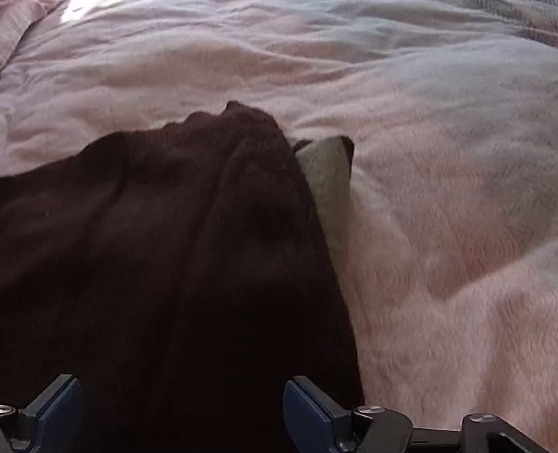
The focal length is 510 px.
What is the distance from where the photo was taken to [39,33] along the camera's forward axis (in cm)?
91.5

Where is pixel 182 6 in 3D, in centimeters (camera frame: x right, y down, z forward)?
(-14.7, -37.4, 81.9)

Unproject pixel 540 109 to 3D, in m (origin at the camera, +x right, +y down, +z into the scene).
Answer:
(0.230, -0.101, 0.403)

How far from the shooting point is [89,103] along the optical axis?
56.8cm

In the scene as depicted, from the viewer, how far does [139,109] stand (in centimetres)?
53.5

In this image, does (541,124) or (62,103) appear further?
(62,103)

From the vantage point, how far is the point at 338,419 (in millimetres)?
99

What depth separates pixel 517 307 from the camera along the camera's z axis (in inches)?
10.41

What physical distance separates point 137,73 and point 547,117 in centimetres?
45.6

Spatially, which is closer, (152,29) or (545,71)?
(545,71)

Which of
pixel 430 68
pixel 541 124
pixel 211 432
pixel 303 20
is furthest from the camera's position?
pixel 303 20

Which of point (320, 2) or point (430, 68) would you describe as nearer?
point (430, 68)

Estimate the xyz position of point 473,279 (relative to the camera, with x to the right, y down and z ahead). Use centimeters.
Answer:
(11.4, 2.8, 28.7)

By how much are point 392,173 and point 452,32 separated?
0.991ft

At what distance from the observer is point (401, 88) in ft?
1.525

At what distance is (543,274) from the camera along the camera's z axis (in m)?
0.278

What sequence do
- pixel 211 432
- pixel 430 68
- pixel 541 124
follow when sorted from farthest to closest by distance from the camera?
pixel 430 68, pixel 541 124, pixel 211 432

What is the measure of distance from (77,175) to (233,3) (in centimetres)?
49.8

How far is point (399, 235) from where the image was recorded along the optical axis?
0.325 meters

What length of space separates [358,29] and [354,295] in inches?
16.89

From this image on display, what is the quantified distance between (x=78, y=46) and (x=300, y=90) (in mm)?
449

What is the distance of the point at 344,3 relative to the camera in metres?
0.688
